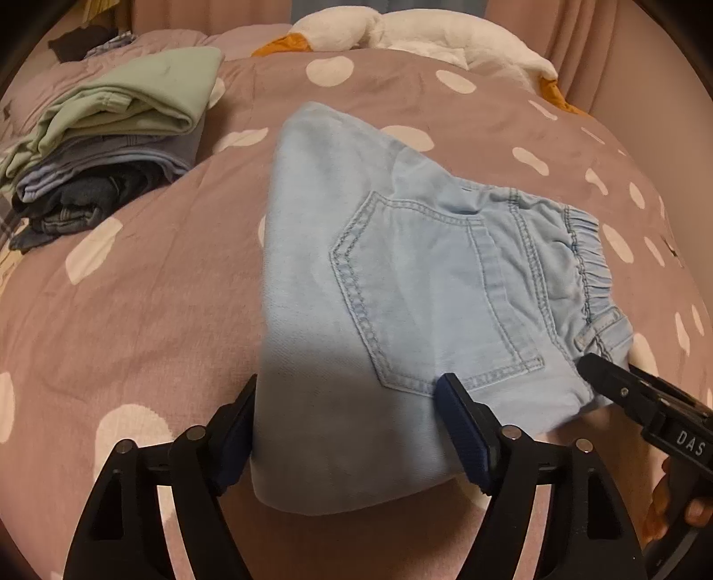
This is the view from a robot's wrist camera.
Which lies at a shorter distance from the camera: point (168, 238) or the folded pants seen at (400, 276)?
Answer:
The folded pants seen at (400, 276) sits closer.
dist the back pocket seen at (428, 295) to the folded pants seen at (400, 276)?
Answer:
Looks like 17 millimetres.
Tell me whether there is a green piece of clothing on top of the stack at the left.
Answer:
Yes, a light green garment lies on top of the stack.
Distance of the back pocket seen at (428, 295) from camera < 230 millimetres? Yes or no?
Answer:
Yes
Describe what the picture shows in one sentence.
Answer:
Black gripper jaws are positioned at a folded light-blue denim garment on a pinkish-brown bedspread with white spots, with a stack of folded clothes to the left and a white and orange plush-looking item at the back.
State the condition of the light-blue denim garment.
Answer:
Neatly folded
